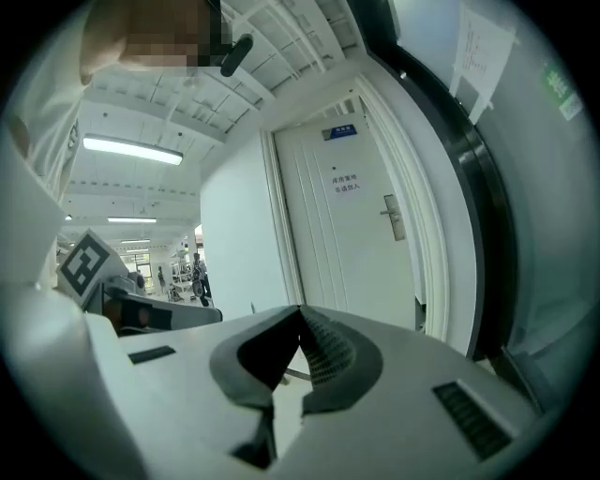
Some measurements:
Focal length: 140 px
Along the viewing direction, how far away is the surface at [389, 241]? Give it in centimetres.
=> About 94.2 cm.
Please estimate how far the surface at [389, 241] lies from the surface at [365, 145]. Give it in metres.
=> About 0.821 m.
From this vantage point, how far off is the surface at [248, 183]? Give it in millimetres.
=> About 1289 mm.
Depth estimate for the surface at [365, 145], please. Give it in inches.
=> About 40.3 in.
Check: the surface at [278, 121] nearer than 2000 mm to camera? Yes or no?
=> Yes.
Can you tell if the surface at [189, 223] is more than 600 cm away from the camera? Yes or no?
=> No.
